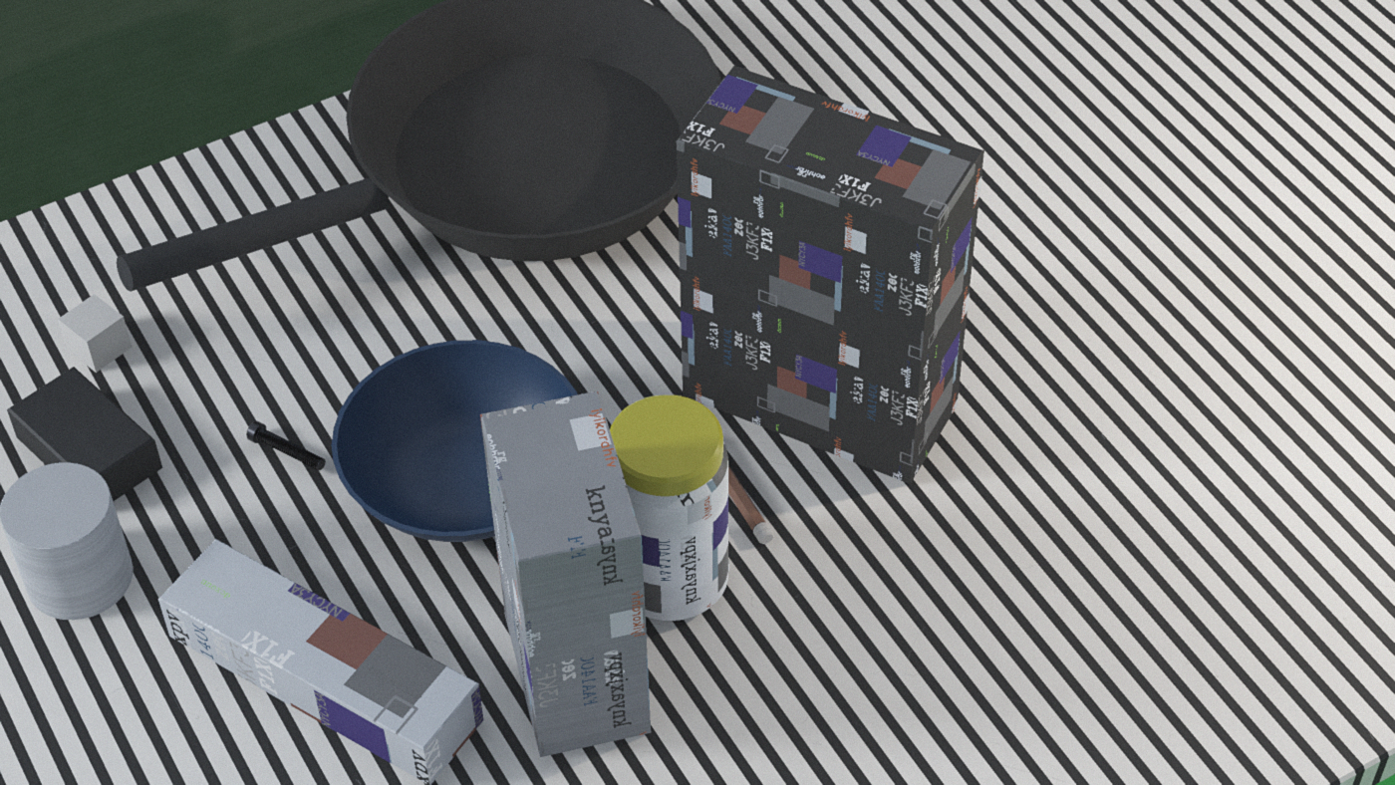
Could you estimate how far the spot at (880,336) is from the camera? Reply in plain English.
It's about 1.31 m away.

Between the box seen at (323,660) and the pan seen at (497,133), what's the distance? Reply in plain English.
About 0.44 m, straight-line.

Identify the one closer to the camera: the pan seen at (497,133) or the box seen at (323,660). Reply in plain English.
The closer one is the box.

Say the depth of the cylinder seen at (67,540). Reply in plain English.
I'd estimate 1.29 m.

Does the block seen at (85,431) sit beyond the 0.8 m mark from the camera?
Yes.

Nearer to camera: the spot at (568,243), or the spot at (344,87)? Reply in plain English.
Pretty sure it's the spot at (568,243).

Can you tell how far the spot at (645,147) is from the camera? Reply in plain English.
1.57 m, roughly.

